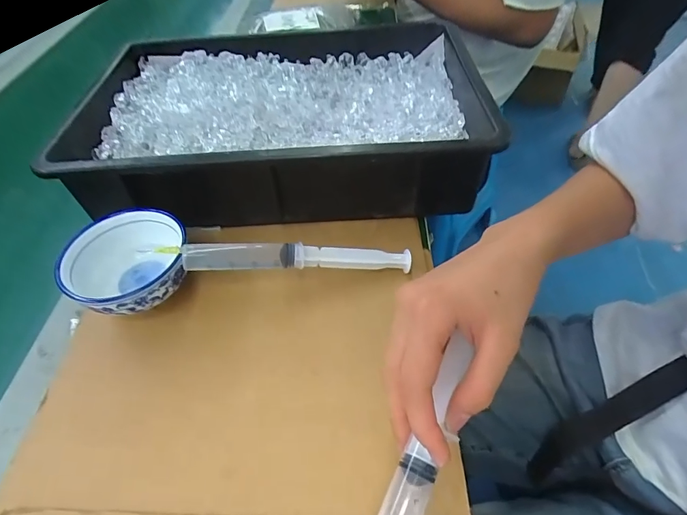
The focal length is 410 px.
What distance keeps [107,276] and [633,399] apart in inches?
19.36

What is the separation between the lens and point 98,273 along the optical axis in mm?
385

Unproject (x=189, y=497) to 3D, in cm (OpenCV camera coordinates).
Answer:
(-9.8, 15.3, 26.2)

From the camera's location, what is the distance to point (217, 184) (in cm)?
37.5

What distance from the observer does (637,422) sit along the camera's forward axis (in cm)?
36.1

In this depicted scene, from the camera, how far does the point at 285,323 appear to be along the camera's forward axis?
0.342 meters

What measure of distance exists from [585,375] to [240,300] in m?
0.336

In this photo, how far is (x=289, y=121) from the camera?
51.3 cm

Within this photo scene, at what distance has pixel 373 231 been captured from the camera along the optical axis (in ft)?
1.383

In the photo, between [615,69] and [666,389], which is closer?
[666,389]

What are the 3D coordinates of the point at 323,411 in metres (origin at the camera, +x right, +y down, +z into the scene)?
(-0.015, 0.112, 0.300)

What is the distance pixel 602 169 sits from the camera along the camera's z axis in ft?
1.023

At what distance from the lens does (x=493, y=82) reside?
86.3 centimetres

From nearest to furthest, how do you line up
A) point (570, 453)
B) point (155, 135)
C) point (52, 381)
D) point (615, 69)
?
point (52, 381)
point (570, 453)
point (155, 135)
point (615, 69)

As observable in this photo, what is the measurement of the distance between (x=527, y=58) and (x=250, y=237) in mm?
747

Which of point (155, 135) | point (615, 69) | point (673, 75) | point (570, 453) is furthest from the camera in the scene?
point (615, 69)

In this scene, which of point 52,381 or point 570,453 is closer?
point 52,381

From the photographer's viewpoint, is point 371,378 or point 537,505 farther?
point 537,505

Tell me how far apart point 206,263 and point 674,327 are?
42.7 centimetres

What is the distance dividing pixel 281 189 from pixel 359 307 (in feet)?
0.438

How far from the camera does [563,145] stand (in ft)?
6.134

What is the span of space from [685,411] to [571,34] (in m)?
1.914

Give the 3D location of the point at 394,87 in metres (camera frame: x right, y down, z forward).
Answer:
(0.062, -0.209, 0.506)
